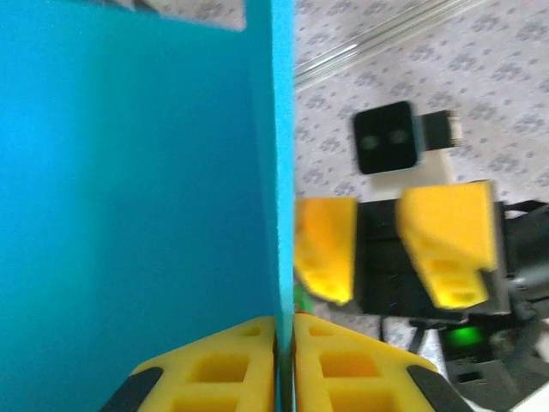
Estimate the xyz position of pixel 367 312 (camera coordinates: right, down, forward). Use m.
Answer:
(0.049, 0.058, 0.186)

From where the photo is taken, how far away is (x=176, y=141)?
11.5 cm

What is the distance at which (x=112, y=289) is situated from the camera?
120 millimetres

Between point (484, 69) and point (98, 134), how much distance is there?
2.595ft

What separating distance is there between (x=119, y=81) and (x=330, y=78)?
779 mm

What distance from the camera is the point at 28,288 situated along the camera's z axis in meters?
0.121

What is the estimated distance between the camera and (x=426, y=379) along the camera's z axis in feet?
0.190

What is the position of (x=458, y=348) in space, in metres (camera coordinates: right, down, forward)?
(0.135, 0.106, 0.250)

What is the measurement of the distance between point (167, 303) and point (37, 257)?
5.2cm

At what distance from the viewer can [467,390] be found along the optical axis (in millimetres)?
246

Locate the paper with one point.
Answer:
(137, 189)

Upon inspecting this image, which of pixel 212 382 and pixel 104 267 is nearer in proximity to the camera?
pixel 212 382

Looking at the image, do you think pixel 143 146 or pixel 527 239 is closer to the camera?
pixel 143 146

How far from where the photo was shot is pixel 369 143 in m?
0.214

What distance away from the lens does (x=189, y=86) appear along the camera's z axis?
117mm

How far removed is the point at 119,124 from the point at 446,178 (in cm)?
17.0

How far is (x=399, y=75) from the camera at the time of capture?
0.755 m

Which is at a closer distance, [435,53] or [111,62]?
[111,62]
